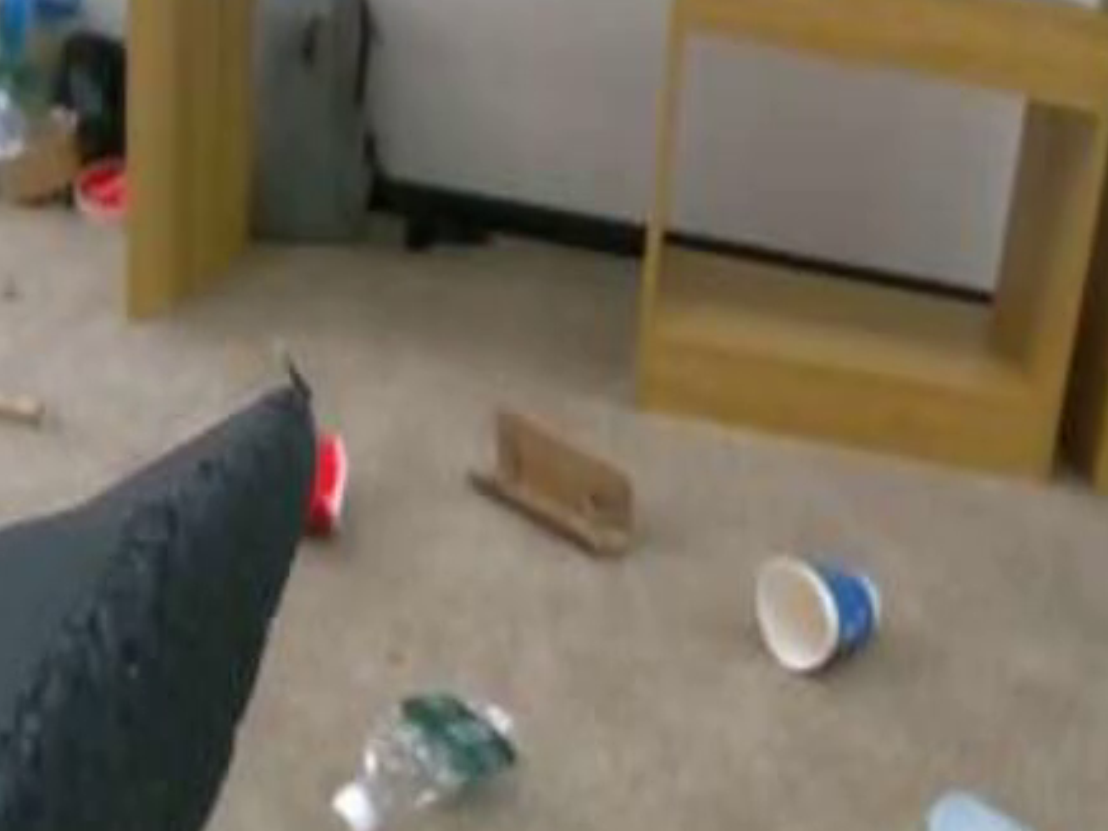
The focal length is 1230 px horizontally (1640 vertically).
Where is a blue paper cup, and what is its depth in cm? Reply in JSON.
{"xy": [814, 603], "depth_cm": 118.3}
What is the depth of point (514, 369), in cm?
169.3
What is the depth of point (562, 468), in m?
1.351
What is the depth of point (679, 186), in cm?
218.4
